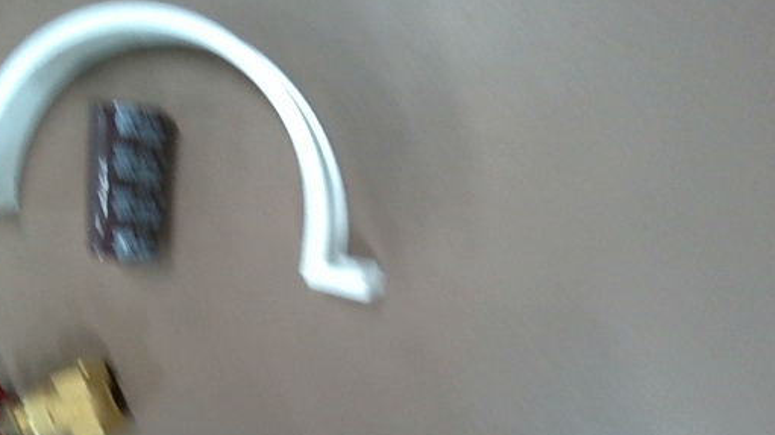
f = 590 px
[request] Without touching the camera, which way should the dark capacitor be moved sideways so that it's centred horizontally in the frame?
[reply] right
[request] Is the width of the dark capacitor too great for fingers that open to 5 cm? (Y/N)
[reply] N
